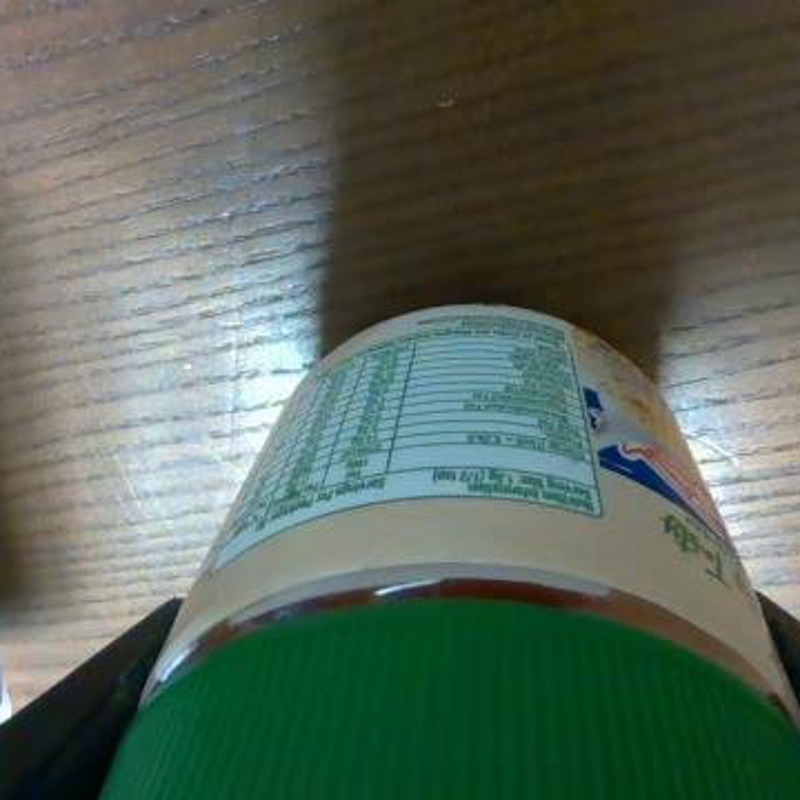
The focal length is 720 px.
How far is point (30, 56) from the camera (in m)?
0.107
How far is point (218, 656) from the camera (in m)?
0.064
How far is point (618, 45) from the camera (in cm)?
10.1
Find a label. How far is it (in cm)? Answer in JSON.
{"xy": [474, 447], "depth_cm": 7.7}
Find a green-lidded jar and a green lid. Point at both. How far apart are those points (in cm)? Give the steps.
Green-lidded jar: pixel (470, 630), depth ≈ 5.9 cm
Green lid: pixel (421, 698), depth ≈ 5.5 cm
Difference across the image ≈ 0.5 cm
Depth difference = 5.9 − 5.5 = 0.4 cm
Straight-line distance = √(difference across the image² + depth difference²) = √(0.5² + 0.4²) = 0.6 cm
